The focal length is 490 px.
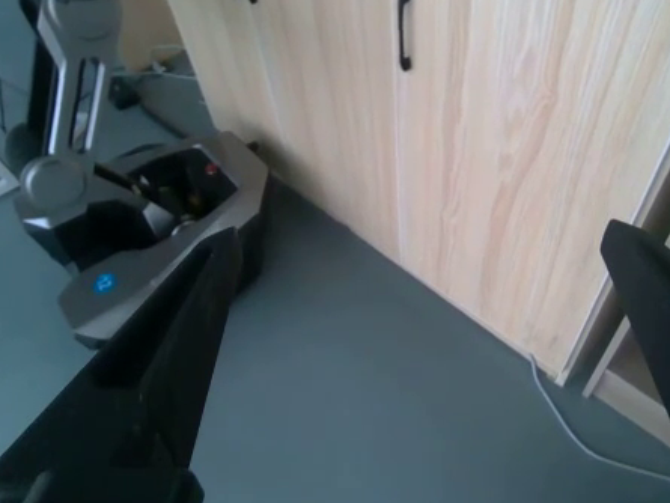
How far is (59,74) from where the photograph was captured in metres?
0.81

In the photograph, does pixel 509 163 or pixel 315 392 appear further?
pixel 315 392

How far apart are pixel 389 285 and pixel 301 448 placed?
0.41 m

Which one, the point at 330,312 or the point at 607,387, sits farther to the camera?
the point at 330,312

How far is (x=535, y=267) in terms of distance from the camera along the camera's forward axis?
0.82 meters

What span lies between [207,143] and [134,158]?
0.17 metres

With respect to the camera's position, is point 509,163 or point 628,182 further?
point 509,163

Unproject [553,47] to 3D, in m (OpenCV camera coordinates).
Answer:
(0.263, -0.244, 0.579)

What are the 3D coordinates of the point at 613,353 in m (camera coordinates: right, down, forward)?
(0.504, 0.185, 0.848)

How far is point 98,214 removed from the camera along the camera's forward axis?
1.05 meters

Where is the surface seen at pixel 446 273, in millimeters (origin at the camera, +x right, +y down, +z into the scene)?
(238, 49, 1027)

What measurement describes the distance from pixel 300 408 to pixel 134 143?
972 millimetres

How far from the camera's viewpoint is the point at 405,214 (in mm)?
1010

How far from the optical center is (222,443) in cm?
98.7

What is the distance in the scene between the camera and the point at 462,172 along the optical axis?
815 mm

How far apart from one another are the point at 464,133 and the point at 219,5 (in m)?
0.63

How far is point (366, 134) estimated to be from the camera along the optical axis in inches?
37.25

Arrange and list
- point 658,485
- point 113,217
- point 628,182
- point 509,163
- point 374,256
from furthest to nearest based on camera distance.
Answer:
point 374,256
point 113,217
point 658,485
point 509,163
point 628,182

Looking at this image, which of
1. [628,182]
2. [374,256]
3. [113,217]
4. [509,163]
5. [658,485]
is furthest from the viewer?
[374,256]

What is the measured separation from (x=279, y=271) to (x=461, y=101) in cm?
65.3

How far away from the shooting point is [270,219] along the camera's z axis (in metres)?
1.34

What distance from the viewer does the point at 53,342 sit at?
1121mm

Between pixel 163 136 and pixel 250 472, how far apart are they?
3.346 feet
